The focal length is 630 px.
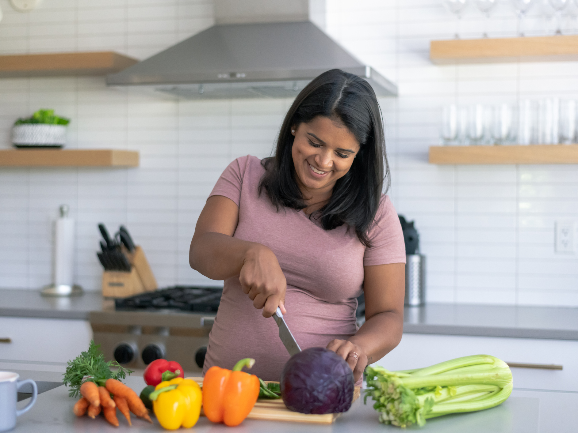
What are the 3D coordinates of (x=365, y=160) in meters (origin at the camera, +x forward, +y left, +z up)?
(1.48, -0.18, 0.13)

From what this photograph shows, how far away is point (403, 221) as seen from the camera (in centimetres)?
262

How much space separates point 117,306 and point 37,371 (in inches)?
40.0

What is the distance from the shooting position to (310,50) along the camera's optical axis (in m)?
2.40

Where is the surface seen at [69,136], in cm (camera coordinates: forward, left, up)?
(309, 109, 40)

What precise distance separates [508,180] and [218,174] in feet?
4.25

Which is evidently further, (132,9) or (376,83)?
(132,9)

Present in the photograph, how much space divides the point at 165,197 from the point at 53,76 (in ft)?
2.74

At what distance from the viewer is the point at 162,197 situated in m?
3.01

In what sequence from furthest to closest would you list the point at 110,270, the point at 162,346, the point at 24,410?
the point at 110,270
the point at 162,346
the point at 24,410

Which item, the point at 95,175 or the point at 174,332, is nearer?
the point at 174,332

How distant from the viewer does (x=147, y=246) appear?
3.01 meters

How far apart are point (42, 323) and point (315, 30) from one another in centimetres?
160

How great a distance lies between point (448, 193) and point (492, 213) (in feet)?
0.67

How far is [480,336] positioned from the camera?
2.18m

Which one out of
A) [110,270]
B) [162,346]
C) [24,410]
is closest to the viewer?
[24,410]

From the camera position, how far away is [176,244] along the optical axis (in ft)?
9.80

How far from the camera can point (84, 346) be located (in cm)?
245

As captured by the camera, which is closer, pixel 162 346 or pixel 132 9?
pixel 162 346

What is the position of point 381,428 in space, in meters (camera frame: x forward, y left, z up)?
(1.02, -0.15, -0.34)

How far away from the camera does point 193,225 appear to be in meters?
2.97

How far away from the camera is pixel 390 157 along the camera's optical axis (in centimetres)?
278

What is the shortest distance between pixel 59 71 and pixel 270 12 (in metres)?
1.06
